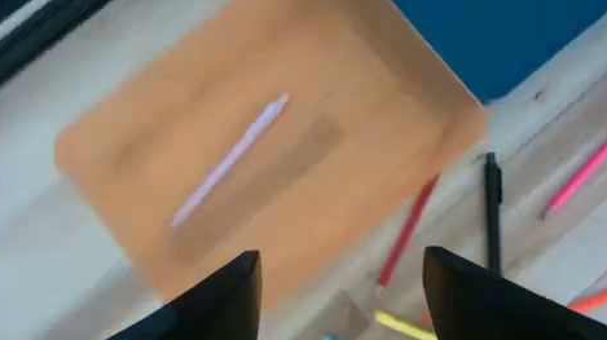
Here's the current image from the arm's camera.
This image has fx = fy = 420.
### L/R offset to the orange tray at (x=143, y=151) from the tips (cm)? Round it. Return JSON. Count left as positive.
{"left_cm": 14}

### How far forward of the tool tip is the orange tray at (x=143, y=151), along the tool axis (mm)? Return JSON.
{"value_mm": 246}

